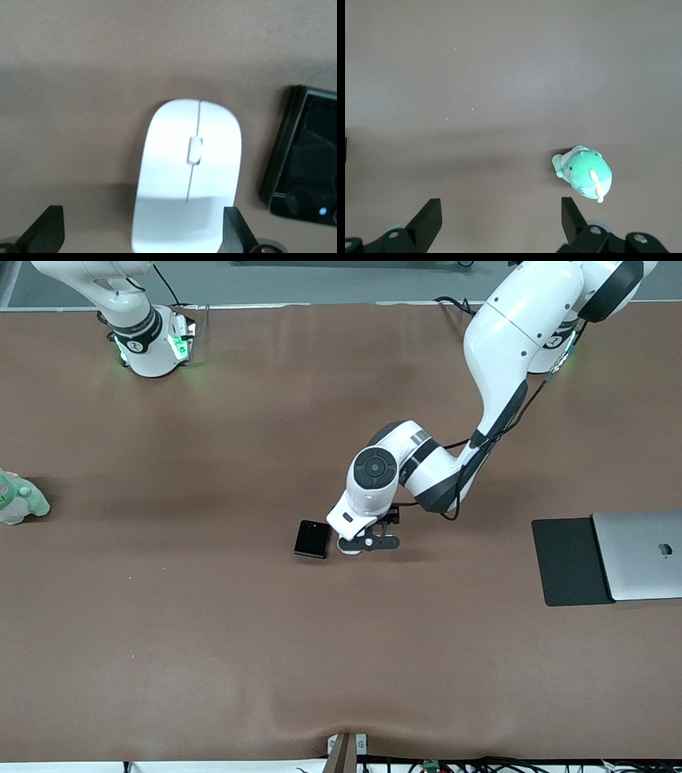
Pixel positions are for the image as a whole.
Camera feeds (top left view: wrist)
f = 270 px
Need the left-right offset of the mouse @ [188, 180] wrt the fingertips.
1.0in to the right
